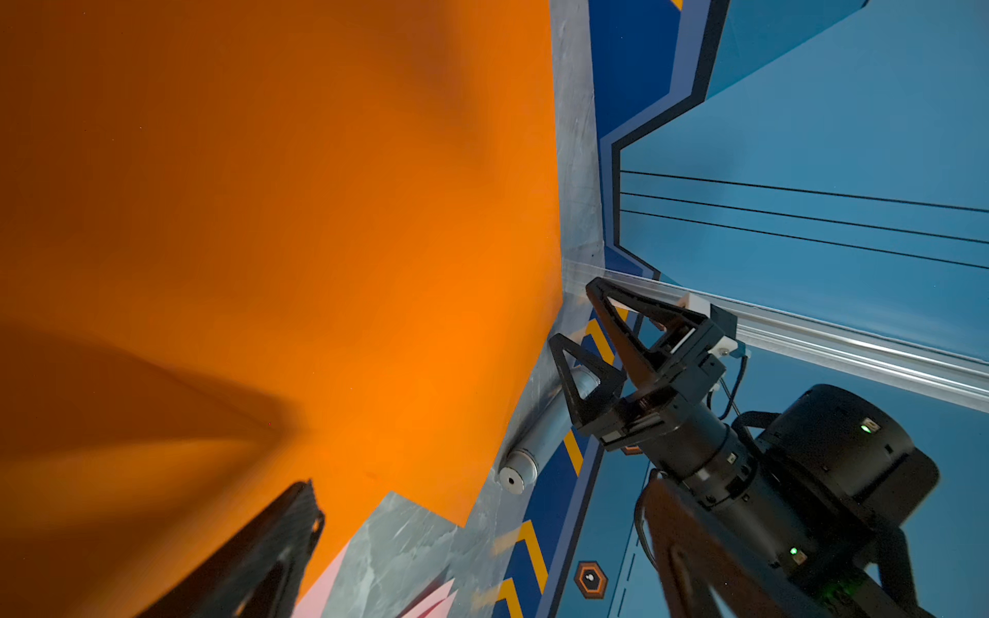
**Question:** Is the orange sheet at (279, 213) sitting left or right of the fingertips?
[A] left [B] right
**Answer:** A

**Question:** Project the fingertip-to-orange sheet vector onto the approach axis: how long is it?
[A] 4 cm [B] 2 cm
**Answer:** B

